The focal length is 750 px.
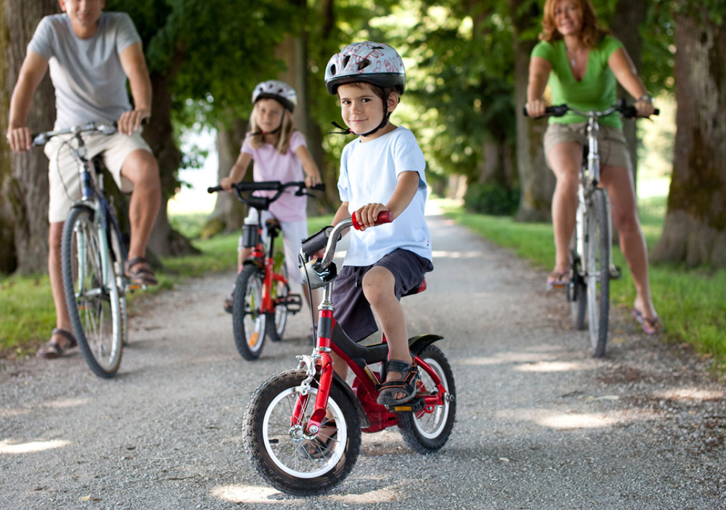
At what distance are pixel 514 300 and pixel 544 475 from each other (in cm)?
462

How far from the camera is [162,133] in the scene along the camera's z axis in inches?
441

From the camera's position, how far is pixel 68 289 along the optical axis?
4630mm

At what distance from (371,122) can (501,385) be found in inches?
83.7

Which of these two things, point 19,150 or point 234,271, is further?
point 234,271

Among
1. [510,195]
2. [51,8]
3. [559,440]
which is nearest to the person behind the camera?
[559,440]

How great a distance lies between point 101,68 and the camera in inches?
204

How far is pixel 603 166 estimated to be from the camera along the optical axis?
5624mm

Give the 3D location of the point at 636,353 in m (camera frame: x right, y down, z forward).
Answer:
(1.88, 0.68, 5.23)

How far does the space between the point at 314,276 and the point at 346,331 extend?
0.40 meters

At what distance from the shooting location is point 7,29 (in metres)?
7.49

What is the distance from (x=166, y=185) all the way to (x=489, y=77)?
51.2 ft

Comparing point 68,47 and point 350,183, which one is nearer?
point 350,183

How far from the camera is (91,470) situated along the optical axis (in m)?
3.28

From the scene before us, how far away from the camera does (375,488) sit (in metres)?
3.07

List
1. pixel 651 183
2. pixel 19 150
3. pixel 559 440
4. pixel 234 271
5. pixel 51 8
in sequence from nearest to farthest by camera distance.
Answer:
pixel 559 440
pixel 19 150
pixel 51 8
pixel 234 271
pixel 651 183

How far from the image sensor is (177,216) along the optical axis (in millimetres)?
33072

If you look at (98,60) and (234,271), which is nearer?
(98,60)

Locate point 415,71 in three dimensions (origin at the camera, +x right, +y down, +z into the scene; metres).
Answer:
(2.13, -7.40, 30.46)

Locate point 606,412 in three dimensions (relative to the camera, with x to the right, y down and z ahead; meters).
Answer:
(1.29, 0.83, 4.02)

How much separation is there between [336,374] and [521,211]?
710 inches

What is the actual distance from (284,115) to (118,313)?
1872mm

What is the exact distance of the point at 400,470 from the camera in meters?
3.27
